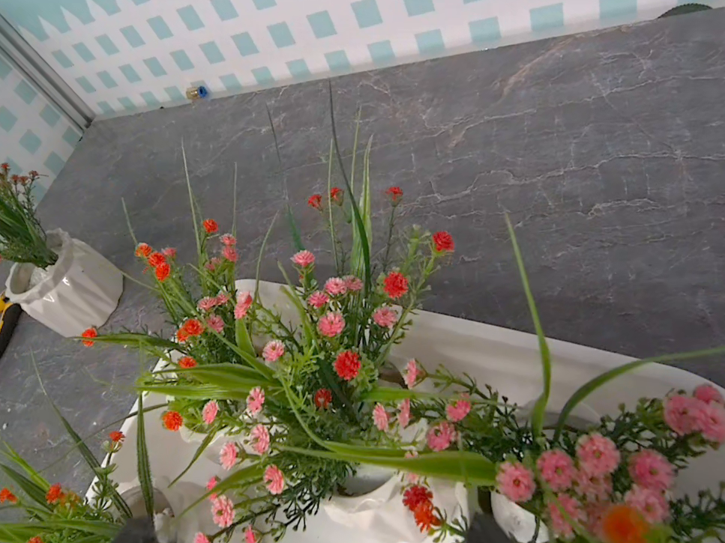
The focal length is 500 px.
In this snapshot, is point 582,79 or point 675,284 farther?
point 582,79

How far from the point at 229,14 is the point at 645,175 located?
499mm

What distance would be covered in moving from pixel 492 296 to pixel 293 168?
263 millimetres

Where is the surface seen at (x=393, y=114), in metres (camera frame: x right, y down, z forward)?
(0.029, -0.149, 0.516)

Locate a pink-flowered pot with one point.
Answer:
(618, 496)

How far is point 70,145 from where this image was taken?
33.95 inches

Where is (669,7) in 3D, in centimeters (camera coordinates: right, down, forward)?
(27.2, -22.1, 48.1)

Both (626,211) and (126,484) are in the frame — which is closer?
(126,484)

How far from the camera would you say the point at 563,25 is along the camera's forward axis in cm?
51.9

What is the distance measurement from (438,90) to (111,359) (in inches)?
16.31

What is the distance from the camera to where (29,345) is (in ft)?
1.830

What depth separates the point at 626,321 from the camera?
0.326m

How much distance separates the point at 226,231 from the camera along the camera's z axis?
1.719ft

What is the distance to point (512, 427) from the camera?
168 mm

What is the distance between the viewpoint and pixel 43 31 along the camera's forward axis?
73.3 centimetres

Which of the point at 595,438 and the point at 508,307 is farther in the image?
the point at 508,307

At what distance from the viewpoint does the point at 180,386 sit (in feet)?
0.774

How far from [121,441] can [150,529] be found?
0.709 ft
